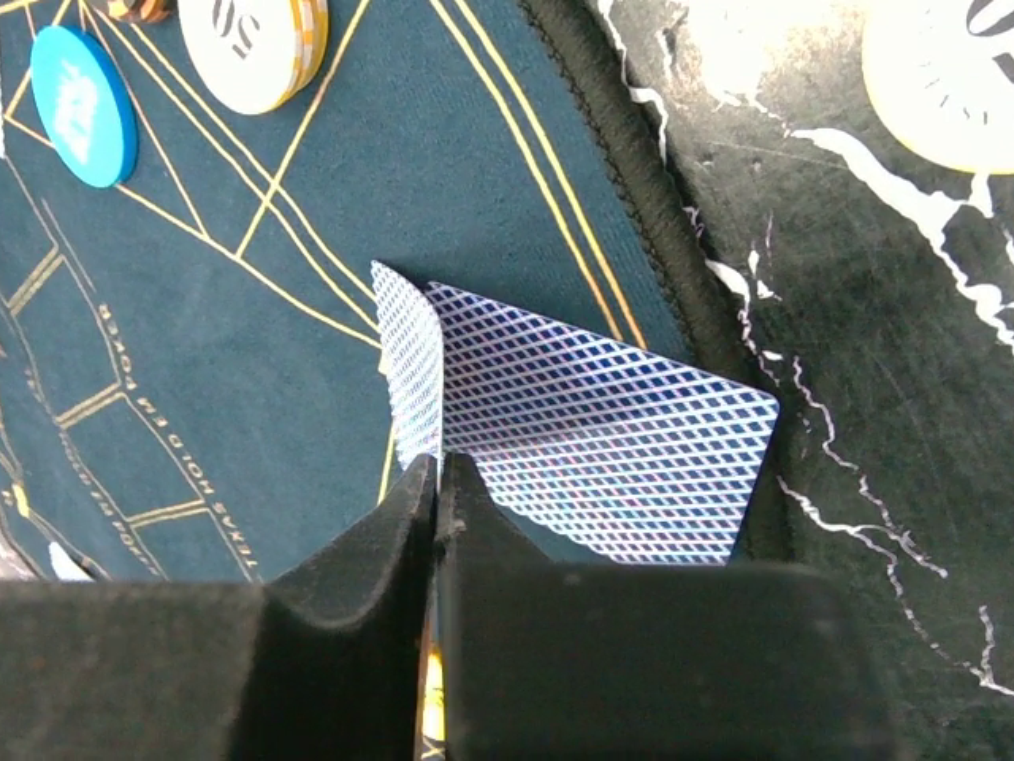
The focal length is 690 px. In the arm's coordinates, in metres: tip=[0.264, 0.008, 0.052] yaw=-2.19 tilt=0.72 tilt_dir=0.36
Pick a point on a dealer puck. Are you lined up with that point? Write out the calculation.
Dealer puck: pixel (247, 35)
Going straight down, the gripper lands at: (519, 406)
Gap right in the picture ≈ -0.070 m
Gap up in the picture ≈ 0.083 m
Picture right, in the arm's axes = (cos(yaw), sin(yaw)) = (cos(-2.19), sin(-2.19)) = (-0.580, -0.814)
Picture up, in the arm's axes = (-sin(yaw), cos(yaw)) = (0.814, -0.580)
Move = gap right × picture right + gap up × picture up = -0.070 × (-0.580, -0.814) + 0.083 × (0.814, -0.580) = (0.108, 0.009) m
New position = tip + move = (0.264, 0.008) + (0.108, 0.009) = (0.372, 0.017) m
Distance to move = √(0.108² + 0.009²) = 0.108 m
Lined up (within 0.02 m)? 0.108 ≥ 0.02, so no
